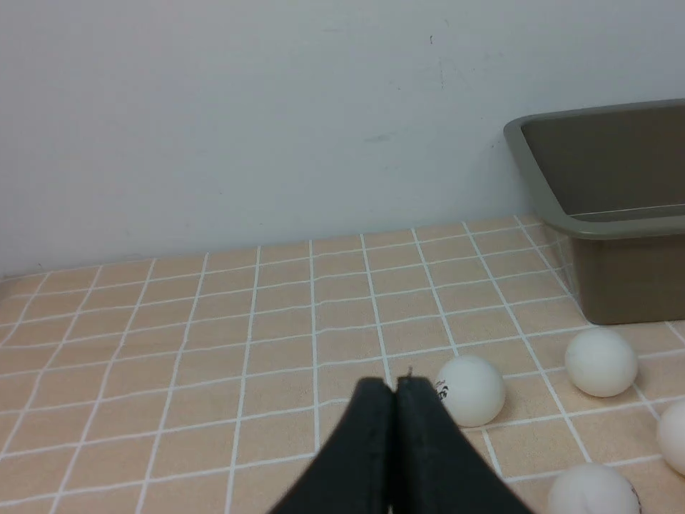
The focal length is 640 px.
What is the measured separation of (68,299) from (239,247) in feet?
0.483

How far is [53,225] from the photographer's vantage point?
58.7 cm

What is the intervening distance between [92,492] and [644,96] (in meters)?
0.516

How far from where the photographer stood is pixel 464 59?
1.732ft

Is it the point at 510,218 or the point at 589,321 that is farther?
the point at 510,218

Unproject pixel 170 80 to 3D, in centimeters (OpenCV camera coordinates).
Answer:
(-13.8, -14.2, 53.0)

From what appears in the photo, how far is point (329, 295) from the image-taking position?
1.648 feet

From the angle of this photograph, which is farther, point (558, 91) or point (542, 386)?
point (558, 91)

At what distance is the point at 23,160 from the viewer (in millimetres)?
559

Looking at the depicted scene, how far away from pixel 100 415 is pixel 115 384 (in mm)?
30

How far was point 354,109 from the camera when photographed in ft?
1.786

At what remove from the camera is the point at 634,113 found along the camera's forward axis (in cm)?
54.2

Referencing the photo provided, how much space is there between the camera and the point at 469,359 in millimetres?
357

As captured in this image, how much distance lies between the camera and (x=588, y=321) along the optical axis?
1.408 feet

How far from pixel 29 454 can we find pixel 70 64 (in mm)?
299

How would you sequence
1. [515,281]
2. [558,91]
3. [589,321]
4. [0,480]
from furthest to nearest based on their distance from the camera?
[558,91] > [515,281] > [589,321] > [0,480]

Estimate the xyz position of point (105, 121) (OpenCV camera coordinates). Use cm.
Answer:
(-19.4, -11.1, 54.5)

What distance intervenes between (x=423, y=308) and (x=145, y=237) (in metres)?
0.274

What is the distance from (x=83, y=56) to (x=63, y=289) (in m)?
0.193

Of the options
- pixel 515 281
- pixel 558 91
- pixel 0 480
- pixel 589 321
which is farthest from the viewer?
pixel 558 91

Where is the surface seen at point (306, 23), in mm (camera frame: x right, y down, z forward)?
(-28, -183, 511)

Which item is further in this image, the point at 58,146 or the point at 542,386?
the point at 58,146

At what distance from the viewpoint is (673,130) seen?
544 millimetres
